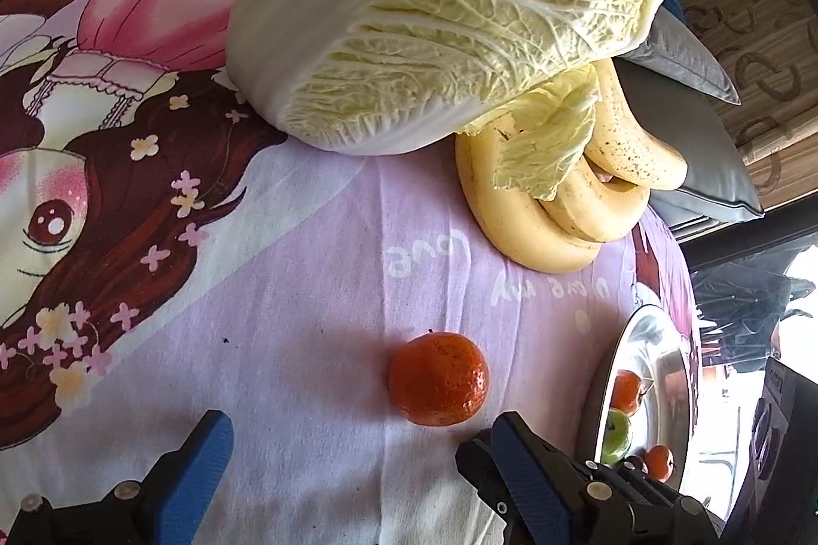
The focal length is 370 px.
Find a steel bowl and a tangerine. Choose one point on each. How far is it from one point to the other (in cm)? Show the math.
Steel bowl: pixel (648, 347), depth ~ 25.3 cm
Tangerine: pixel (439, 374), depth ~ 12.5 cm
Offset in the image plane ~ 23.1 cm
Depth offset = 25.3 - 12.5 = 12.8 cm
Straight-line distance = sqrt(offset in the image plane**2 + depth offset**2) = sqrt(23.1**2 + 12.8**2) = 26.4 cm
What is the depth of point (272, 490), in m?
0.120
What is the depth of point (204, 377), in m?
0.117
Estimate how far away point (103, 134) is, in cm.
11.0
